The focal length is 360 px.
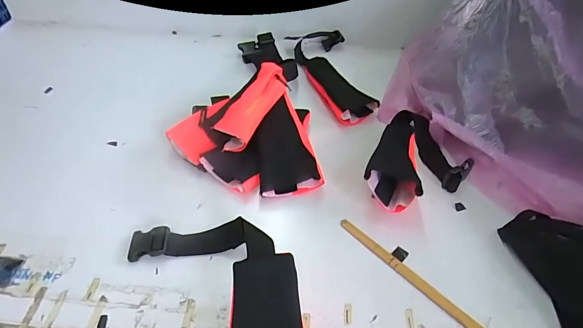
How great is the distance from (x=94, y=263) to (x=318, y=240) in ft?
1.064

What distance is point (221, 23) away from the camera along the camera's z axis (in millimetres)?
1010

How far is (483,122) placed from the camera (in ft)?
2.091

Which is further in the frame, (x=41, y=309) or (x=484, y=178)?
(x=484, y=178)

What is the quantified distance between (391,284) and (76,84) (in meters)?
0.776

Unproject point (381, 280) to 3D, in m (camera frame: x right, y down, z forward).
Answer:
(0.128, 0.164, 0.514)

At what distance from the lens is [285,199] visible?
603 millimetres

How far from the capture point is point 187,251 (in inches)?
20.75

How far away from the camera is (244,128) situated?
0.604 meters

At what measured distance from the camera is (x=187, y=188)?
2.005ft

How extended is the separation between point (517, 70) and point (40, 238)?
80.8 cm

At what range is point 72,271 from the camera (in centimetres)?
50.5

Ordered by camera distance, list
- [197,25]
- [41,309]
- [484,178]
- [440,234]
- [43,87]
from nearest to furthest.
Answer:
[41,309]
[440,234]
[484,178]
[43,87]
[197,25]

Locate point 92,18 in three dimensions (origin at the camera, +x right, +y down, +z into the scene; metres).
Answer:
(-0.554, -0.404, 1.010)

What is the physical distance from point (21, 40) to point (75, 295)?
74.0 centimetres

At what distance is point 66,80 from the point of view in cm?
81.9

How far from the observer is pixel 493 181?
25.72 inches

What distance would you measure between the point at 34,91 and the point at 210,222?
52.7 cm

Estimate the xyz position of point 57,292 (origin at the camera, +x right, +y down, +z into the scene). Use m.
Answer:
(-0.311, 0.171, 0.483)

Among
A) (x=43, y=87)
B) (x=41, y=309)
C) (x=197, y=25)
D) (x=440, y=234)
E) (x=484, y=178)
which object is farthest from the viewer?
(x=197, y=25)

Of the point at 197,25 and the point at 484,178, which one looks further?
the point at 197,25

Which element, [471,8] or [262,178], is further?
[471,8]

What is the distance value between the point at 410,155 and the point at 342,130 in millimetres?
146
